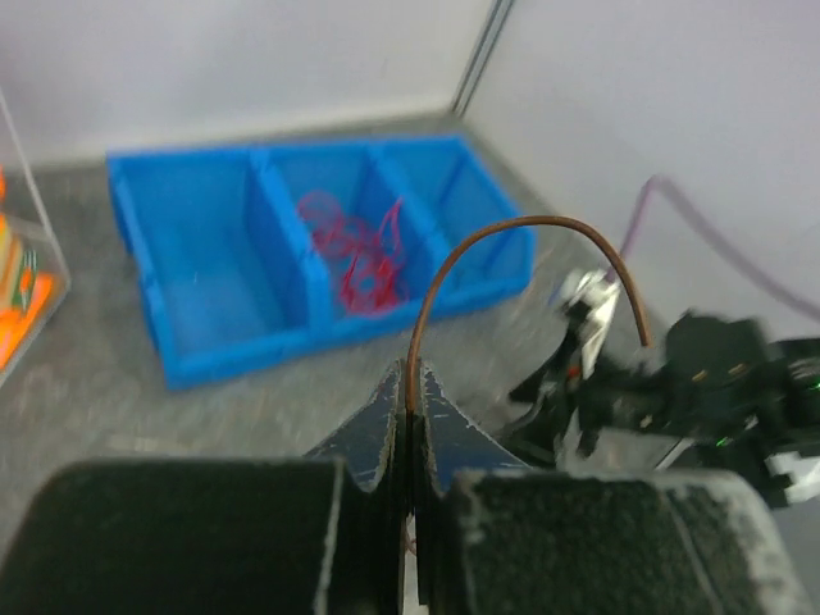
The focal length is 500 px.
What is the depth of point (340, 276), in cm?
64.3
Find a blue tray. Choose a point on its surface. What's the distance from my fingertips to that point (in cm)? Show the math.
Where the fingertips would meet: at (409, 374), depth ≈ 14.9 cm
Blue tray: at (237, 287), depth ≈ 58.6 cm
Forward = object depth − fingertip depth = 58.6 − 14.9 = 43.7 cm
Right of the fingertips ≈ -20.8 cm
Down from the fingertips ≈ -4.4 cm
Total distance = √(forward² + right² + down²) = √(43.7² + (-20.8)² + (-4.4)²) = 48.6 cm
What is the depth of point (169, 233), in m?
0.59
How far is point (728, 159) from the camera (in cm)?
70.2
